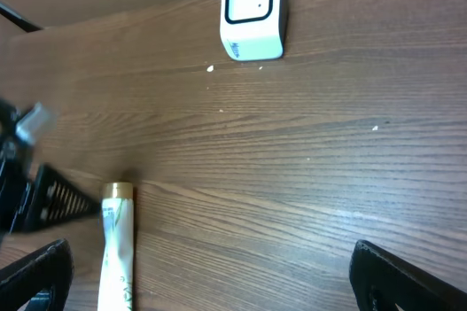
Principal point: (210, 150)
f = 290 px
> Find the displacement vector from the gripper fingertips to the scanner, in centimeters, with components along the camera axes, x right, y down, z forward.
[6.1, -20.8, 30.8]
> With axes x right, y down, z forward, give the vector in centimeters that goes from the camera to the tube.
[-13.8, 15.1, 42.6]
